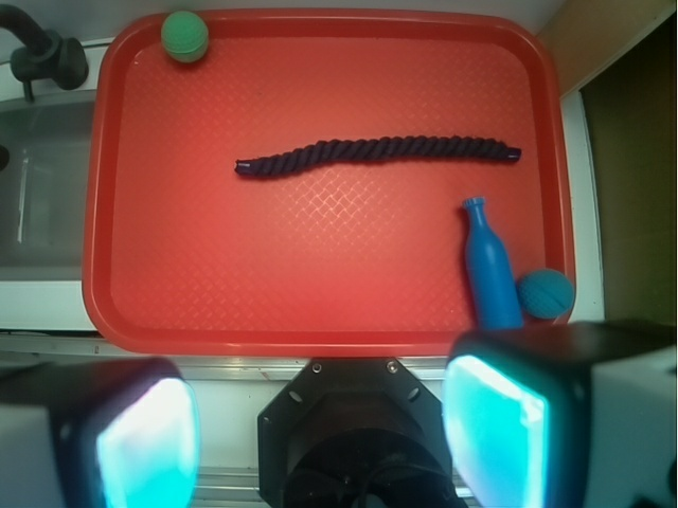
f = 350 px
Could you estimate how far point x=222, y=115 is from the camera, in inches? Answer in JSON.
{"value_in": 12.0}
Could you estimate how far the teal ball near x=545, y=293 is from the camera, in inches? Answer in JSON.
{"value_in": 10.7}
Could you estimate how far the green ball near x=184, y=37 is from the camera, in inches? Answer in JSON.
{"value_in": 11.2}
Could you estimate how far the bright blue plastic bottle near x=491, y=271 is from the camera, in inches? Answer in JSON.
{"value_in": 10.8}
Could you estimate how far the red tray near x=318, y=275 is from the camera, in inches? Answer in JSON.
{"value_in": 11.7}
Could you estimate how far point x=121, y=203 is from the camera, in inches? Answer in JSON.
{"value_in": 11.8}
